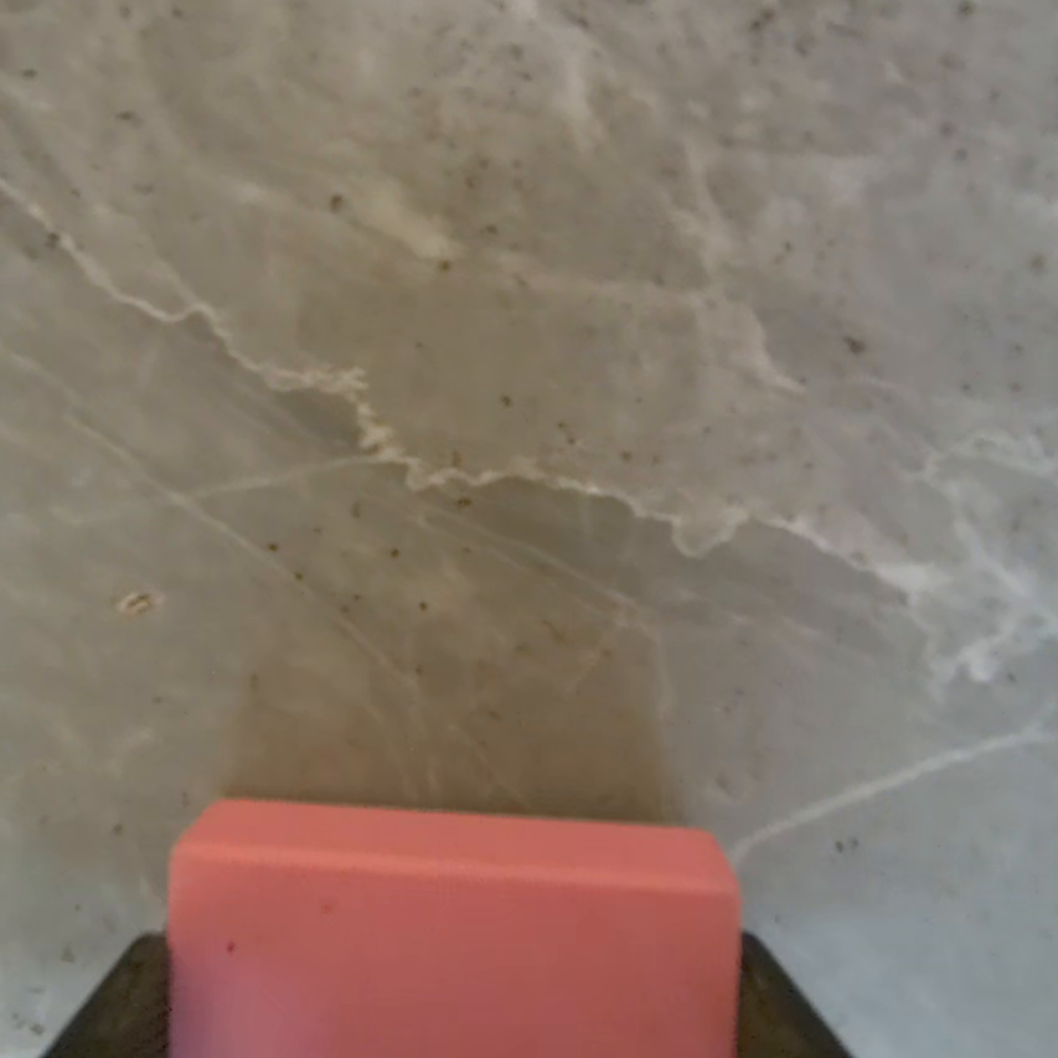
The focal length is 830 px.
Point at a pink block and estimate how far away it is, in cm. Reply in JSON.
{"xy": [431, 974], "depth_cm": 8.6}
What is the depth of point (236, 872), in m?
0.09
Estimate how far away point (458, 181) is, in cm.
10.2
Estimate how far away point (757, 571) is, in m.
0.10
